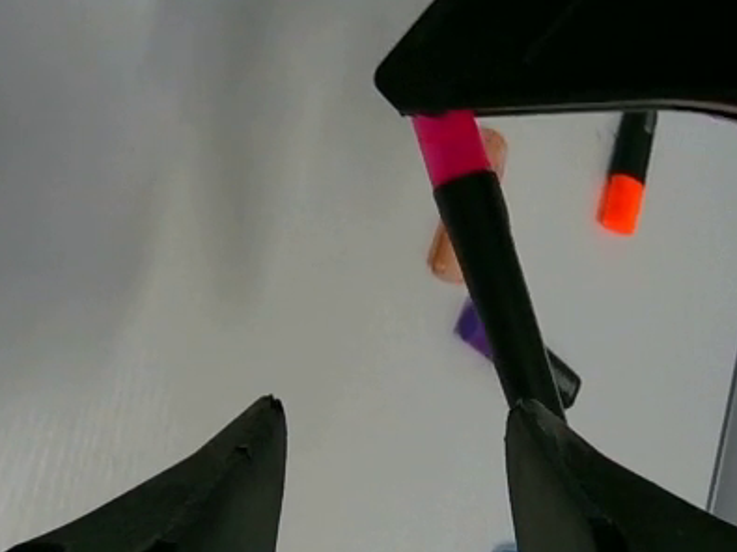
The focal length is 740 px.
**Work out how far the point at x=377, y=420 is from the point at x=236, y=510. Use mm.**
265 millimeters

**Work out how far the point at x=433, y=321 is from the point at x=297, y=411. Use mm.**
90 millimeters

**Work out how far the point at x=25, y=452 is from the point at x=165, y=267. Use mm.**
85 millimeters

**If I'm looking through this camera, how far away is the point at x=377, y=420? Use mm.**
363 millimeters

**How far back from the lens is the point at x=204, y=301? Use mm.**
306 millimeters

